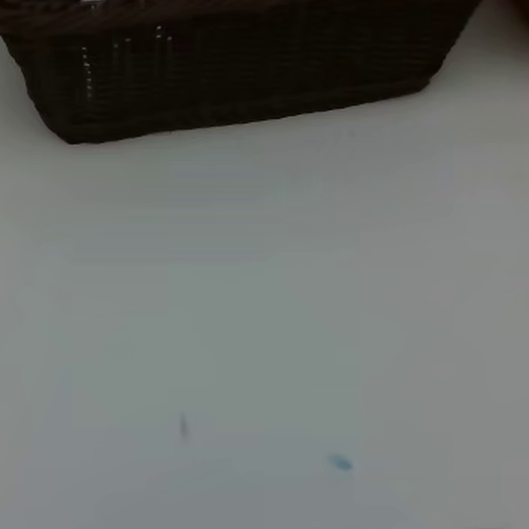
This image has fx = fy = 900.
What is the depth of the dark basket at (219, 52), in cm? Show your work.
Physical size: about 24.8 cm
Edge pixels: (18, 62), (441, 62)
Apparent size = 441 - 18 = 423 px
Distance from the camera = focal length * physical size / apparent size = 900 * 24.8 / 423 = 52.8 cm
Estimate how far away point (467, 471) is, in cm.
41.4
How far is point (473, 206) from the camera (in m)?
0.52
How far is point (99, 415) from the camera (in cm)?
42.8
